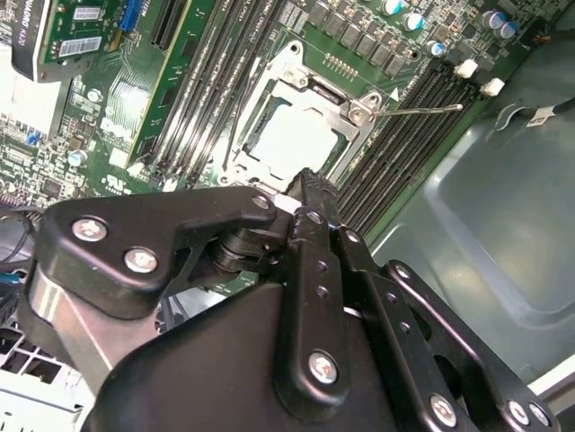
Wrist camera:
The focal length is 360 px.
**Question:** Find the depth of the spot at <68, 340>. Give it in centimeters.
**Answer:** 6.8 centimeters

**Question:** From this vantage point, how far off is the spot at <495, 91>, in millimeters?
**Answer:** 196 millimeters

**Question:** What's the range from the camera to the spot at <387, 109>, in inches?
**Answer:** 8.6 inches

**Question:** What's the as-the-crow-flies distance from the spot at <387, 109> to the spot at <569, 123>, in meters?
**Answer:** 0.091 meters

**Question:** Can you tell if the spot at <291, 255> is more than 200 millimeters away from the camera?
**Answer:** No

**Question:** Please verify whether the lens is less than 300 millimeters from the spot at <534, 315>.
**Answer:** Yes

